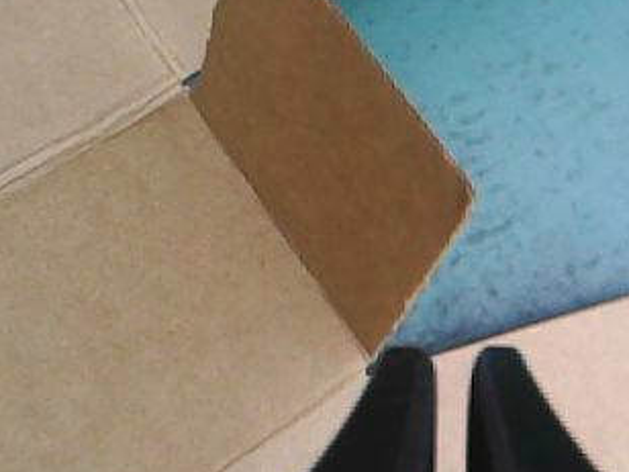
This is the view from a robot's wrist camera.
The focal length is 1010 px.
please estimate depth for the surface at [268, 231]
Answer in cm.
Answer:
Looks like 29.2cm.
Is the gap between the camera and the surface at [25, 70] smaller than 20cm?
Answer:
No.
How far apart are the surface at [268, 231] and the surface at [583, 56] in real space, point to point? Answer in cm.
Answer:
Straight line: 11.1cm.
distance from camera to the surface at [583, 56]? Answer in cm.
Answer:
Roughly 30.5cm from the viewpoint.
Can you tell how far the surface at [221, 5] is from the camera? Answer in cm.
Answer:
It's 25.5cm away.
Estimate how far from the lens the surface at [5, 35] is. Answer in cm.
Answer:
The depth is 29.2cm.
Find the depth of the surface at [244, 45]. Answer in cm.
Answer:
25.3cm.
